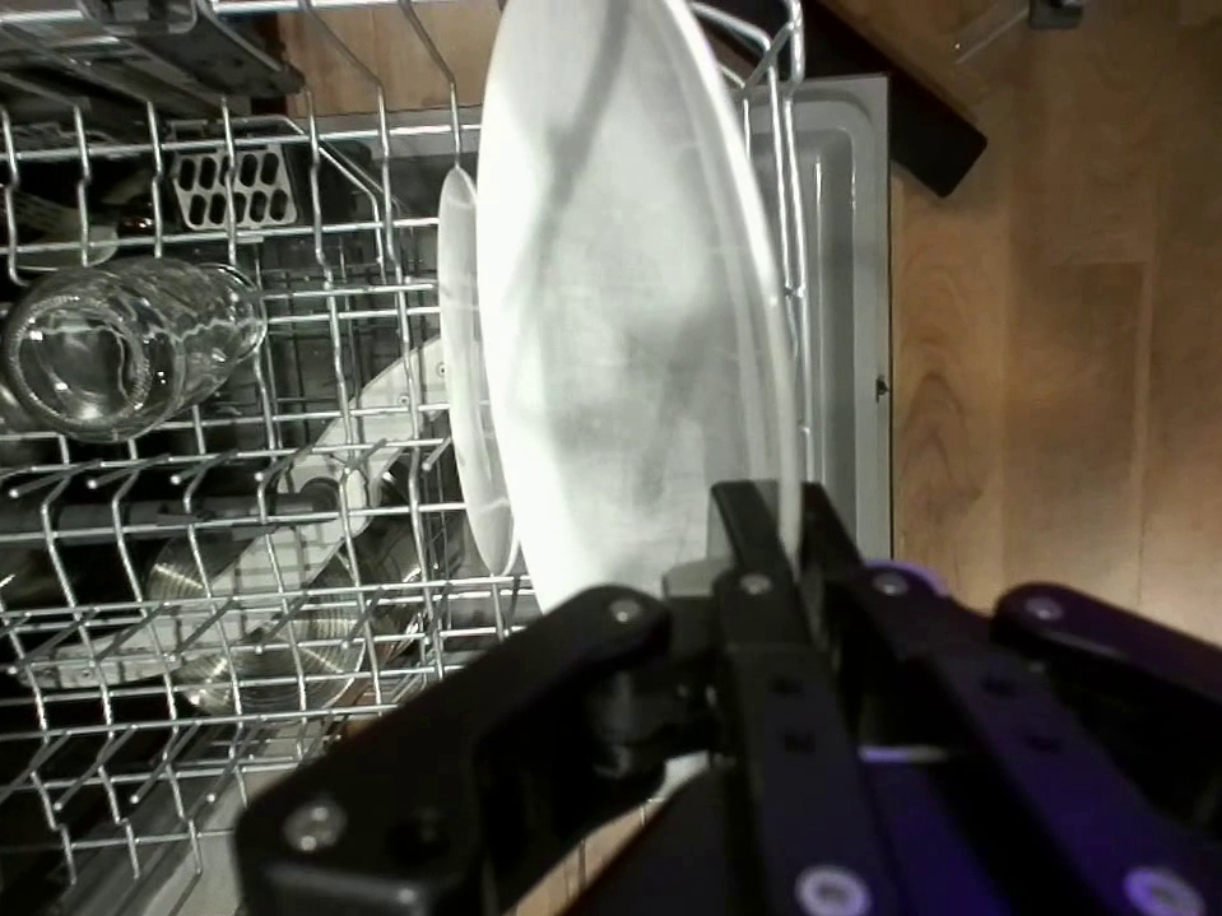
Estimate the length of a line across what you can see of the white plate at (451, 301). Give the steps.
True size ≈ 20.2 cm
Edges: (447, 176), (493, 571)
Size in pixels = √((493 − 447)² + (571 − 176)²) = 398 px
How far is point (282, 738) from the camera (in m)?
0.604
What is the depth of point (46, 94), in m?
0.494
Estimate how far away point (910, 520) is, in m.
1.189
